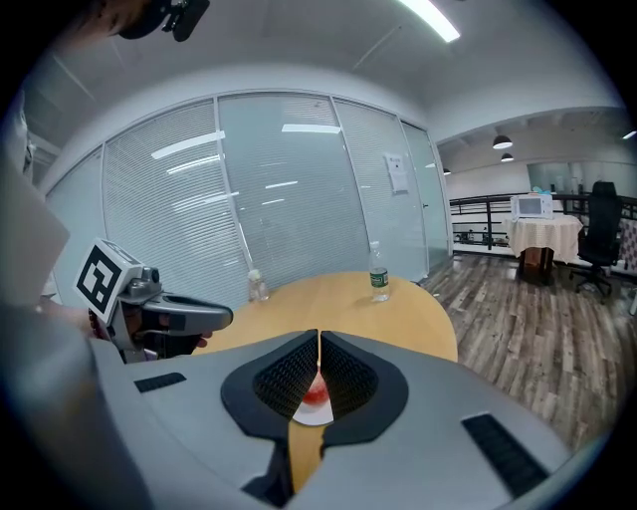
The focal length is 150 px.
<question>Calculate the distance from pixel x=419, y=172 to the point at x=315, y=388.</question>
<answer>98.7 inches</answer>
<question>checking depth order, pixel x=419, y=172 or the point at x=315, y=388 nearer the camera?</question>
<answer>the point at x=315, y=388</answer>
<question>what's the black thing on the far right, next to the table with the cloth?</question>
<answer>an office chair</answer>
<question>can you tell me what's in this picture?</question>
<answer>a fisheye view from a gripper over a round-edged wooden table with bottles on it, in an office with glass walls and a wood-look floor.</answer>
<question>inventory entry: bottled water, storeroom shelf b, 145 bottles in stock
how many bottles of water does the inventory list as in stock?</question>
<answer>145 bottles</answer>
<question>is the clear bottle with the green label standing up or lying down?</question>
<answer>standing upright</answer>
